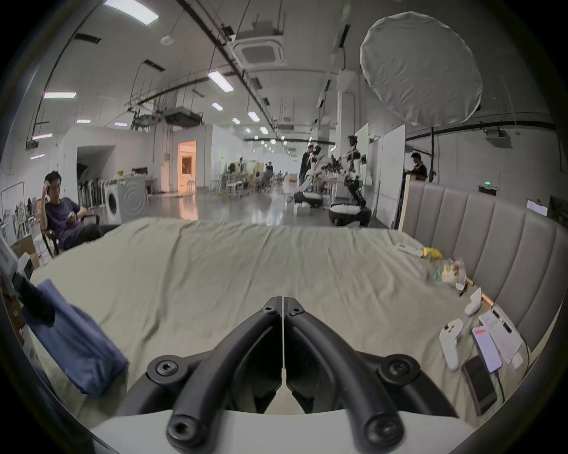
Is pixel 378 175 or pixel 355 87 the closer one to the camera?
pixel 378 175

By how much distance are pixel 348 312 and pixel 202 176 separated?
24.719 ft

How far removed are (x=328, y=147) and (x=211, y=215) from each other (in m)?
5.700

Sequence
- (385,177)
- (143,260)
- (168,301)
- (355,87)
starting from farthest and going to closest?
(355,87) > (385,177) > (143,260) > (168,301)

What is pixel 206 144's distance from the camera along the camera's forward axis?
6123 millimetres

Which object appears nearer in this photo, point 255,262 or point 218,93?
point 255,262

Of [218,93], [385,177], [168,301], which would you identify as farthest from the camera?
[218,93]

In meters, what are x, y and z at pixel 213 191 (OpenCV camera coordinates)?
(-2.877, -1.468, 6.388)

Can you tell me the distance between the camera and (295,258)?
617 millimetres

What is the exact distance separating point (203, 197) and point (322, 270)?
567.5 cm

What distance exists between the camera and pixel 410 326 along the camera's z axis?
0.925 ft

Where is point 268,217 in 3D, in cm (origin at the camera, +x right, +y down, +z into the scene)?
(-31.0, -20.2, 330.3)

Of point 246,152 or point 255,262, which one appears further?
point 246,152

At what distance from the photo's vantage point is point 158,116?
479.3cm

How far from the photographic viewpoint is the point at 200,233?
813mm

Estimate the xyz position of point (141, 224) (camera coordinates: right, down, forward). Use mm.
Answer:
(-975, -17, 879)

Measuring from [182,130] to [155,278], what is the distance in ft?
26.949

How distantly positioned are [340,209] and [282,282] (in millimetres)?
2396

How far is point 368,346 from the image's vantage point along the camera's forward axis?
258 millimetres

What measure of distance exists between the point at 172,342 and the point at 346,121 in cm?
672.3

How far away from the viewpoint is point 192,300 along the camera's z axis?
359mm

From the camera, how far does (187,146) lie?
617.5 cm

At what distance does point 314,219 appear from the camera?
10.310 feet
